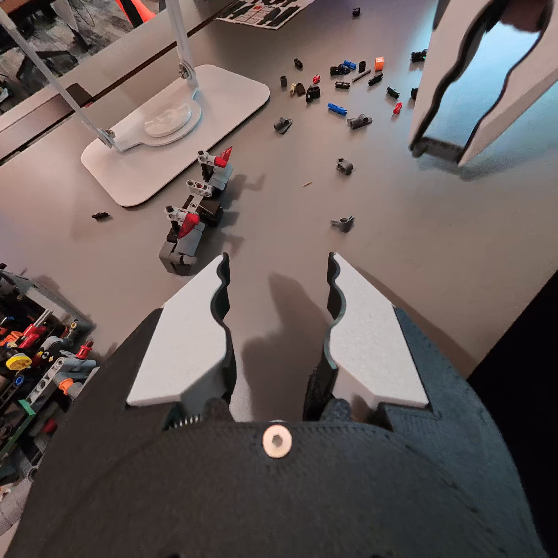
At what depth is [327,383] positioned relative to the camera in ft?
0.242

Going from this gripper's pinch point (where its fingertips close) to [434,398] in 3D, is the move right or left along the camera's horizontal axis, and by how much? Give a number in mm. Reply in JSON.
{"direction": "right", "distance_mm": 40}

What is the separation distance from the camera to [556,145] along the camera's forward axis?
180 mm

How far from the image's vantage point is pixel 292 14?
0.354m

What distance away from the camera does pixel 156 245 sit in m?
0.223

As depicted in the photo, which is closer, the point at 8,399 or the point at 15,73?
the point at 8,399

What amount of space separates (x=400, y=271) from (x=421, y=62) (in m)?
0.253

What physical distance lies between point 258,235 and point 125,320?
13.2 cm

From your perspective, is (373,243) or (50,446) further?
(373,243)

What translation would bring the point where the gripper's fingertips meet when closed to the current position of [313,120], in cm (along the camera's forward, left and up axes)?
(9.8, -3.6, 15.3)

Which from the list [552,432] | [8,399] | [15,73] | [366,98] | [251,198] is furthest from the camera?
[15,73]

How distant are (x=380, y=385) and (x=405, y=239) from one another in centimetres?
14.2

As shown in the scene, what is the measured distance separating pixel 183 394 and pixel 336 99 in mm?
312

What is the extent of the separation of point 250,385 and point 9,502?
0.437ft

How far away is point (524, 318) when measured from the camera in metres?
0.140

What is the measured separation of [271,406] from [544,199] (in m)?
0.236

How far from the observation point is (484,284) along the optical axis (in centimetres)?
15.1

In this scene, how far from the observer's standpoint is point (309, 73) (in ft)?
0.940

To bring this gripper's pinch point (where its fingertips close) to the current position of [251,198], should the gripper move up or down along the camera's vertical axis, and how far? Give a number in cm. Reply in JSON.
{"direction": "up", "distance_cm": 6.1}

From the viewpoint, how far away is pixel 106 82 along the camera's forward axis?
39.7 centimetres

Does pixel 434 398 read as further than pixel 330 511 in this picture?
Yes

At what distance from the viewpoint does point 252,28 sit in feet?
1.202

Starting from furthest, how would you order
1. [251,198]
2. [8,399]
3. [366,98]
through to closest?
[366,98] > [251,198] > [8,399]

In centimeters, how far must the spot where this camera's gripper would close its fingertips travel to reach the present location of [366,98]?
21.9

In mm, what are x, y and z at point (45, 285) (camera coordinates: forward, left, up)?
(231, 231, -6)

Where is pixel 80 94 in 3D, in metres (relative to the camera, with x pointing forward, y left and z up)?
(0.397, 0.337, 0.312)

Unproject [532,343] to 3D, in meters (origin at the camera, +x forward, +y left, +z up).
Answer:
(0.134, -0.145, -0.037)
